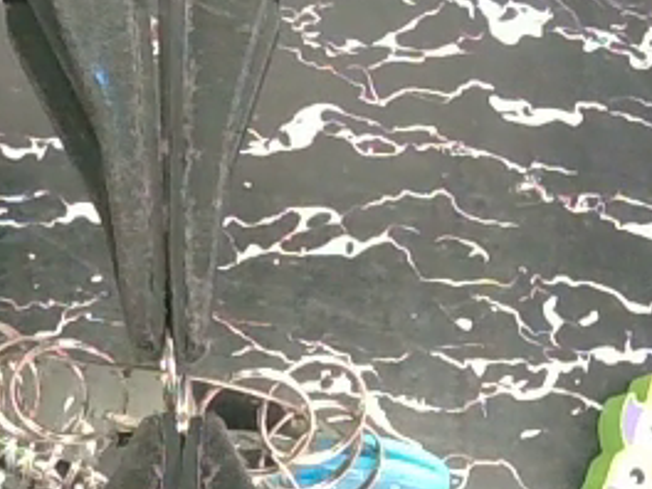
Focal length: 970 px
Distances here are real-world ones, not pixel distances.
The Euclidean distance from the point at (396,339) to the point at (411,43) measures 15.9 centimeters.
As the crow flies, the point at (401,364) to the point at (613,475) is 10.8 centimeters.
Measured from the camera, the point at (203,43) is 14.1 centimeters away.
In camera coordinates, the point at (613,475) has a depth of 45.6 centimeters.
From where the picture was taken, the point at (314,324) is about 45.0 centimeters away.
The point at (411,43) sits 51.7 centimeters from the camera.
